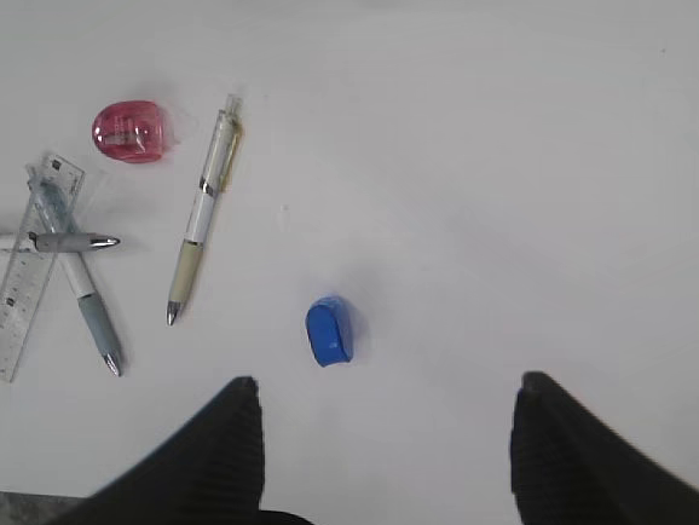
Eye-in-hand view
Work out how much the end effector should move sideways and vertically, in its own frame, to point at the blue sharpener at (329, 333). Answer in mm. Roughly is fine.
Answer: 27 millimetres left, 99 millimetres down
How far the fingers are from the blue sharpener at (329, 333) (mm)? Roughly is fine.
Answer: Approx. 216 millimetres
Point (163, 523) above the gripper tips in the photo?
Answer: No
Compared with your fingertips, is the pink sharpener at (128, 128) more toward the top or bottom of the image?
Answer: Top
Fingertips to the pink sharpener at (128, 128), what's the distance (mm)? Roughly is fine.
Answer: Approx. 313 millimetres
